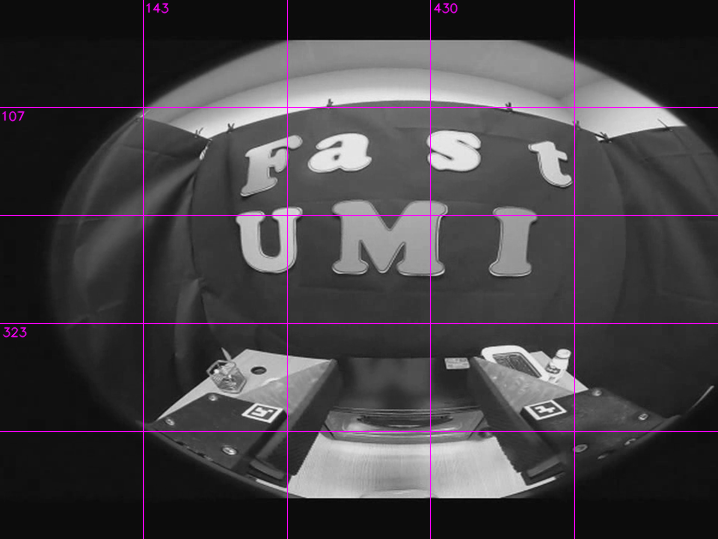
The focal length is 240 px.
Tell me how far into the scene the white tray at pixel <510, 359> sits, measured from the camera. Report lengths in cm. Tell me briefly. 56.0 cm.
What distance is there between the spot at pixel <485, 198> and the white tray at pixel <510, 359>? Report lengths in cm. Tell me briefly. Just about 68.0 cm.
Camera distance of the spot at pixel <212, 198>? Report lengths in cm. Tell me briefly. 104.4 cm.
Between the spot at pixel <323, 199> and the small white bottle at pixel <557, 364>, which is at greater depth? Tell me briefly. That's the spot at pixel <323, 199>.
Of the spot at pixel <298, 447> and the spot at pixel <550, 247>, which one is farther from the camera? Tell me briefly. The spot at pixel <550, 247> is further.
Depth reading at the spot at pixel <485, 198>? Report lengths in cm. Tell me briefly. Roughly 81.7 cm from the viewpoint.
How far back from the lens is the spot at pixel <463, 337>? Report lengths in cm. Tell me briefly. I'd say 89.5 cm.
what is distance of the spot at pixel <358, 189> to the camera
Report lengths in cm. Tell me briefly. Its depth is about 91.9 cm.
